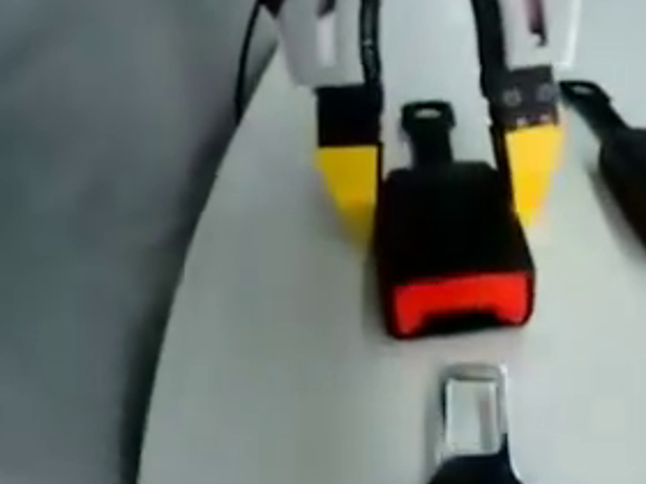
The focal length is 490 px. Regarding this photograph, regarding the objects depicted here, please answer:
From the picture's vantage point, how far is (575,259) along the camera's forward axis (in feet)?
0.57

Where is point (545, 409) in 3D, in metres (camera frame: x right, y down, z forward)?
(0.068, 0.050, 0.132)

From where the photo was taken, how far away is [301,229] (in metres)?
0.22

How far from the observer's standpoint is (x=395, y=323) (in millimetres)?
156

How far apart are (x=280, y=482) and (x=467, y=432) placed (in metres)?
0.06

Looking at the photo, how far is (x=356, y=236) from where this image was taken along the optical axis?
205mm

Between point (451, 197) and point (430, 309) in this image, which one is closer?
point (430, 309)

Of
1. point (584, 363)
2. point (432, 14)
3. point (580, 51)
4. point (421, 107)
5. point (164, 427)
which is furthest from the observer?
point (432, 14)

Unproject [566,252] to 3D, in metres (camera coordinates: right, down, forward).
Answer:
(0.094, 0.001, 0.176)

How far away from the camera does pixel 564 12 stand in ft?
0.45

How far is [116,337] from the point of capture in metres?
0.20

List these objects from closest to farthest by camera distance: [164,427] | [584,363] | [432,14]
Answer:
[584,363], [164,427], [432,14]

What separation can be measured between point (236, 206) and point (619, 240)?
6.92 inches

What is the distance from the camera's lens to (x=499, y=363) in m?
0.15

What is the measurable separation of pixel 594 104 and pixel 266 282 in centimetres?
20.5

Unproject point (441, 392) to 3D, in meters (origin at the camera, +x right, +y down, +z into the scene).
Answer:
(0.037, 0.047, 0.144)

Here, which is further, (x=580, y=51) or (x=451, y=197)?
(x=580, y=51)

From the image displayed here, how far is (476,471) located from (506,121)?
116 mm

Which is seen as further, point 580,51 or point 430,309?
point 580,51

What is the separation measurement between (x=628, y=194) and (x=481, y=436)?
12.4 cm

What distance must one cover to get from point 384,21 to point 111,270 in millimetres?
313

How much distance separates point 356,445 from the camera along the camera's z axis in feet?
0.46

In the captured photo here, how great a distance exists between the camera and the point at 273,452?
0.14 metres
